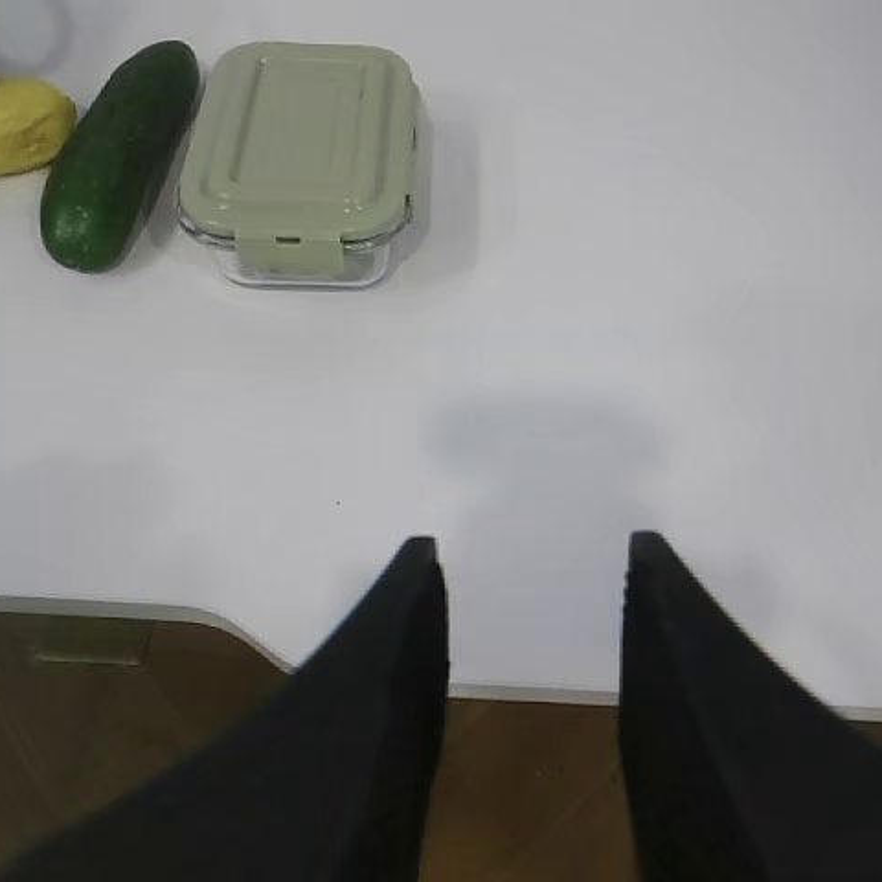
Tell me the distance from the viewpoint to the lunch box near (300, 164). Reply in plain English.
The lunch box near (300, 164) sits 41.6 centimeters from the camera.

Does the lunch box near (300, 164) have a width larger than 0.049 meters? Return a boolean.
true

